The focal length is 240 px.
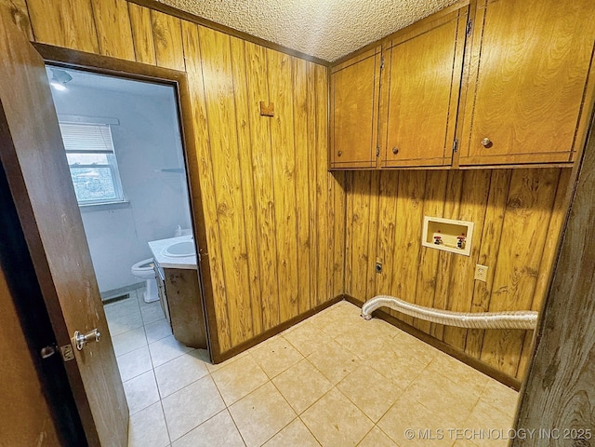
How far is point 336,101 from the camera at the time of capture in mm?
2094

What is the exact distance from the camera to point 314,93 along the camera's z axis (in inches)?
80.4

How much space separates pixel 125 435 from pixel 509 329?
2418mm

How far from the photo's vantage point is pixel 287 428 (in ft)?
4.59

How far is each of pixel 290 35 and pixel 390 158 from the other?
1107 mm

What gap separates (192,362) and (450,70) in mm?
2699

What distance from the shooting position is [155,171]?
310 centimetres

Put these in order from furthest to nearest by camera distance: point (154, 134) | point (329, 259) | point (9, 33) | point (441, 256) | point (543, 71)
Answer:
point (154, 134) → point (329, 259) → point (441, 256) → point (543, 71) → point (9, 33)

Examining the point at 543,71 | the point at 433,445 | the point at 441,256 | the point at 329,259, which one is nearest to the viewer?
the point at 543,71

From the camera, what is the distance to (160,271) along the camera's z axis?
2055 mm

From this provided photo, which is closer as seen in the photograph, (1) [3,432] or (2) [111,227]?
(1) [3,432]

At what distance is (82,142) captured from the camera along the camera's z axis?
268 cm

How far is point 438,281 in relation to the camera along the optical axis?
189 centimetres

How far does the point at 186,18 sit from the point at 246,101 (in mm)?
533

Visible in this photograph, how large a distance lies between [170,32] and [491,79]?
1778 millimetres

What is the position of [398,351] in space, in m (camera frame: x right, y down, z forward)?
(0.83, 1.05, 1.97)

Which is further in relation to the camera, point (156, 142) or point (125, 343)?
point (156, 142)

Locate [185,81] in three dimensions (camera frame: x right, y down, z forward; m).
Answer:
(-0.68, -0.86, 1.44)

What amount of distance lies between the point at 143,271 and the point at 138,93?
210 centimetres

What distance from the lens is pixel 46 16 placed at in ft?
3.49

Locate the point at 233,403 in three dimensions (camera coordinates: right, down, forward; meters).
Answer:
(-0.42, 1.18, 1.56)

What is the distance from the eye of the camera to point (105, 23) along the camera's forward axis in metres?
1.19

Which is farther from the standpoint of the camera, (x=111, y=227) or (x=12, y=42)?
(x=111, y=227)
